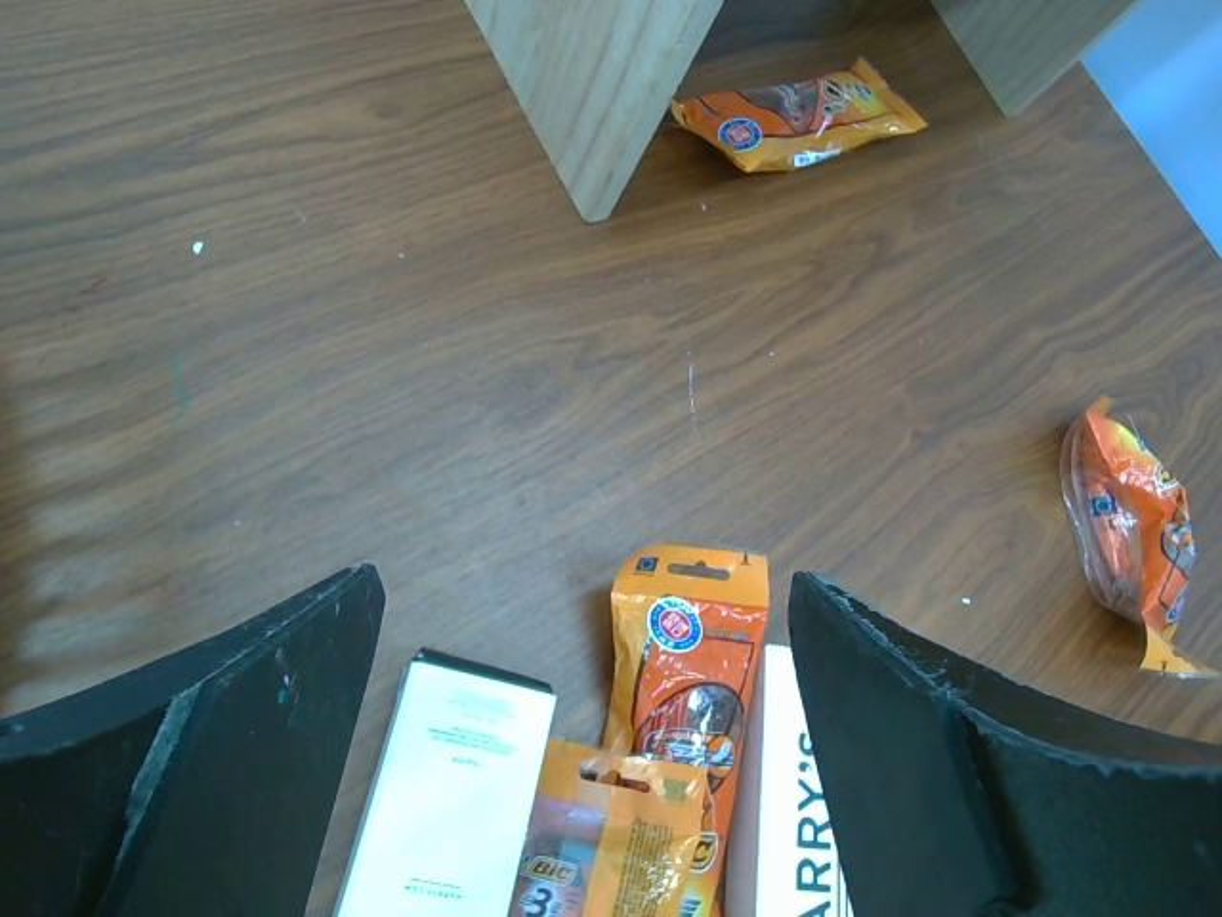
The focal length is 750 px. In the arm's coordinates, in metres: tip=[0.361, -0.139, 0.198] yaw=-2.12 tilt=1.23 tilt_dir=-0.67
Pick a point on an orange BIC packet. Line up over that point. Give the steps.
Orange BIC packet: at (690, 606)
Where the gripper would land: (477, 665)
Gap right in the image ≈ 0.090 m
Gap up in the image ≈ 0.028 m
Image right, in the arm's axes = (cos(yaw), sin(yaw)) = (cos(-2.12), sin(-2.12)) = (-0.522, -0.853)
Image up, in the arm's axes = (-sin(yaw), cos(yaw)) = (0.853, -0.522)
Move = gap right * image right + gap up * image up = 0.090 * (-0.522, -0.853) + 0.028 * (0.853, -0.522) = (-0.023, -0.091) m
Goal = tip + move = (0.361, -0.139) + (-0.023, -0.091) = (0.338, -0.230) m
Length of the move = sqrt((-0.023)^2 + (-0.091)^2) = 0.094 m
Lined up already (within 0.02 m)? 0.094 >= 0.02, so no
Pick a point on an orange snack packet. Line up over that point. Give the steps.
Orange snack packet: at (1127, 505)
Where the gripper would land: (477, 665)
Gap right in the image ≈ 0.383 m
Gap up in the image ≈ 0.104 m
Image right, in the arm's axes = (cos(yaw), sin(yaw)) = (cos(-2.12), sin(-2.12)) = (-0.522, -0.853)
Image up, in the arm's axes = (-sin(yaw), cos(yaw)) = (0.853, -0.522)
Move = gap right * image right + gap up * image up = 0.383 * (-0.522, -0.853) + 0.104 * (0.853, -0.522) = (-0.111, -0.381) m
Goal = tip + move = (0.361, -0.139) + (-0.111, -0.381) = (0.250, -0.520) m
Length of the move = sqrt((-0.111)^2 + (-0.381)^2) = 0.397 m
Lined up already (within 0.02 m)? 0.397 >= 0.02, so no
